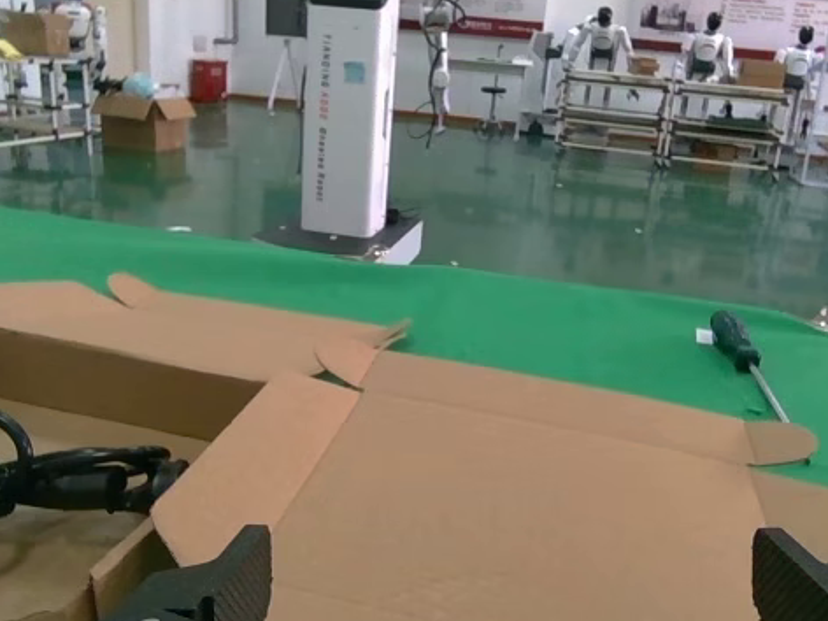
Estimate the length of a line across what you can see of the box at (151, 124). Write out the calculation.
Physical span ≈ 63.0 cm
Endpoints: (103, 120), (188, 127)
Span in the image = √((188 - 103)² + (127 - 120)²) = 85 px
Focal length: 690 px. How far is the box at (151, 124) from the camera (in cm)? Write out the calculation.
Distance from the camera = focal length · physical span / span in the image = 690 · 63.0 / 85 = 511.4 cm
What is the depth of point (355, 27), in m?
2.457
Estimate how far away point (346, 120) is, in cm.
255.2
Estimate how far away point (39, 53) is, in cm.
470.9
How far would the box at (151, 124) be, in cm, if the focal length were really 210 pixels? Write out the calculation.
Distance from the camera = focal length · physical span / span in the image = 210 · 63.0 / 85 = 155.6 cm
